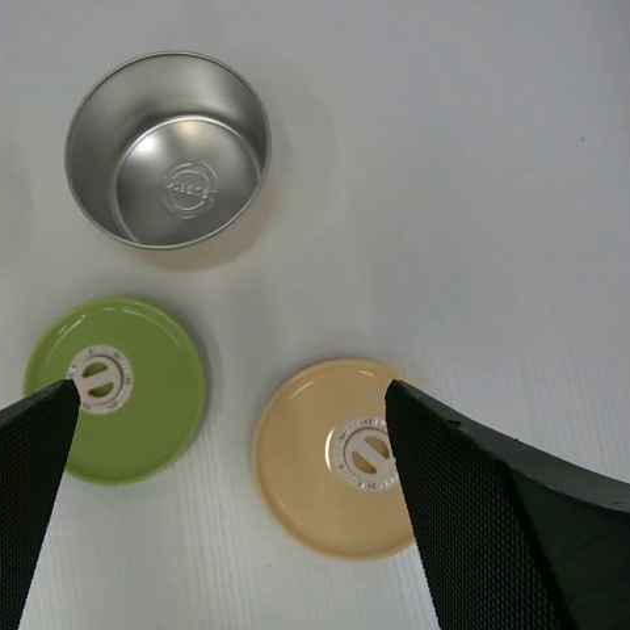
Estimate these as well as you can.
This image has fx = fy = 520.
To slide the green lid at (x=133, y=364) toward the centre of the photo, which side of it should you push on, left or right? Left.
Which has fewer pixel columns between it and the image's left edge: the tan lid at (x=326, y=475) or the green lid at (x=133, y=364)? The green lid.
